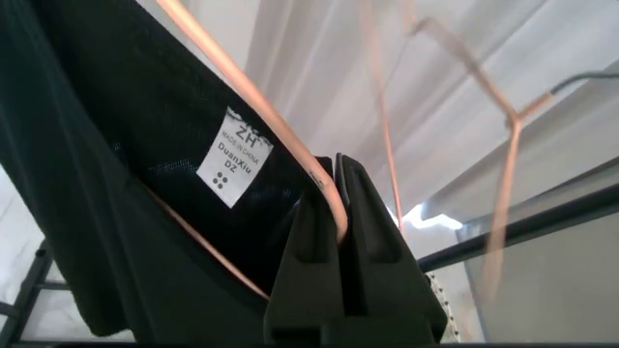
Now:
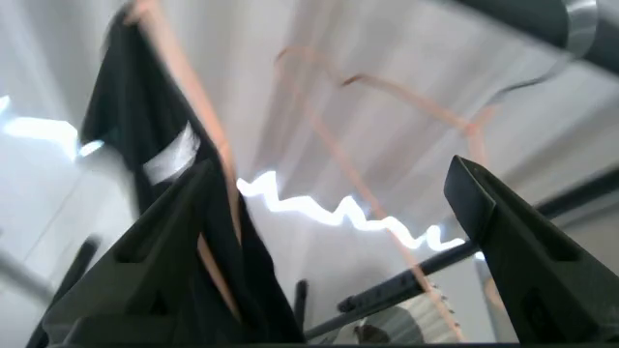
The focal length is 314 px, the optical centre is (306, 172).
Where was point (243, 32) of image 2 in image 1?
out of view
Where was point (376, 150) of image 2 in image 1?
[360, 127]
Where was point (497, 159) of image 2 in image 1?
[485, 132]
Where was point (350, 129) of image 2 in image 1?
[333, 105]
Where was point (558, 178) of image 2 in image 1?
[543, 150]
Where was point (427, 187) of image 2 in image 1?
[413, 162]
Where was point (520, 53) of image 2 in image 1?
[519, 20]
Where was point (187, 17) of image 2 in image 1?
out of view
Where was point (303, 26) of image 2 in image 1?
out of view
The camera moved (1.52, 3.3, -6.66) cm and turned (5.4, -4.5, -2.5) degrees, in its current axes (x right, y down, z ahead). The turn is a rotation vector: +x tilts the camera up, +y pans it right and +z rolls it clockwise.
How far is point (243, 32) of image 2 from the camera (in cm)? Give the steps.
Same point in image 1: out of view, so can't triangulate
Depth by eye ~ 71.9 cm
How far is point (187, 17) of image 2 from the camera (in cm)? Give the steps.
Same point in image 1: out of view, so can't triangulate
Depth by eye ~ 70.5 cm
